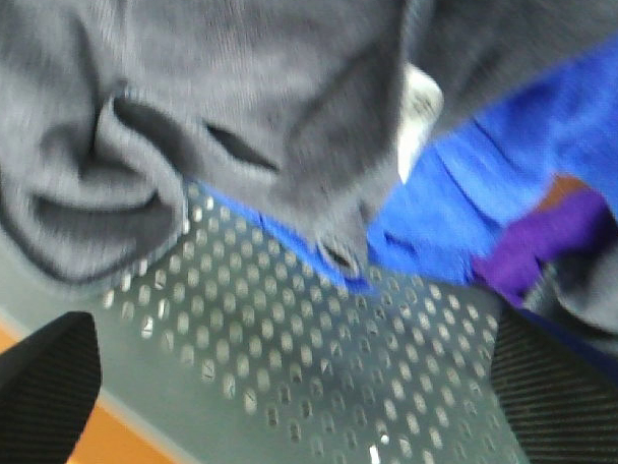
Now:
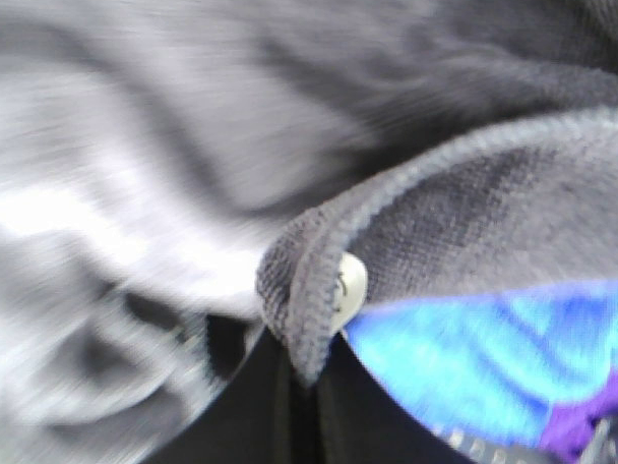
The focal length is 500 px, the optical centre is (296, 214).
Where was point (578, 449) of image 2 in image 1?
[526, 286]
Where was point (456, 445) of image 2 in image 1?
[416, 285]
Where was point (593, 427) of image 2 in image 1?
[541, 267]
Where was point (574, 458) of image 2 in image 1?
[522, 295]
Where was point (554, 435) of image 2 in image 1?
[505, 271]
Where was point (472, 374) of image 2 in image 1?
[434, 192]
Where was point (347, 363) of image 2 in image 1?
on the gripper
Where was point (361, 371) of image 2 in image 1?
on the gripper
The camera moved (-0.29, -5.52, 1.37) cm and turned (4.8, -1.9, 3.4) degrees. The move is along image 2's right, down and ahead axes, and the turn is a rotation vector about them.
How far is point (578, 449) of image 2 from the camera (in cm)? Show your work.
In image 1: (526, 286)
Lens distortion: small
With the camera's turn undone = (526, 286) rotated by (-4.8, 1.9, -3.4) degrees = (555, 316)
Parallax in y = 316 − 449 = -133 px
Pixels from centre = 316 − 214 = 102 px
Depth = (focal length × move down − pixels from centre × move ahead) / parallax = (500 × (-5.52) − 102 × 1.37) / (-133) = (-2760 − 139.74) / (-133) = -2899.74 / (-133) = 21.8 cm
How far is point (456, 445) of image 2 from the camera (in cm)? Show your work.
In image 1: (416, 285)
Lens distortion: small
With the camera's turn undone = (416, 285) rotated by (-4.8, 1.9, -3.4) degrees = (441, 321)
Parallax in y = 321 − 445 = -124 px
Pixels from centre = 321 − 214 = 107 px
Depth = (focal length × move down − pixels from centre × move ahead) / parallax = (500 × (-5.52) − 107 × 1.37) / (-124) = (-2760 − 146.59) / (-124) = -2906.59 / (-124) = 23.4 cm
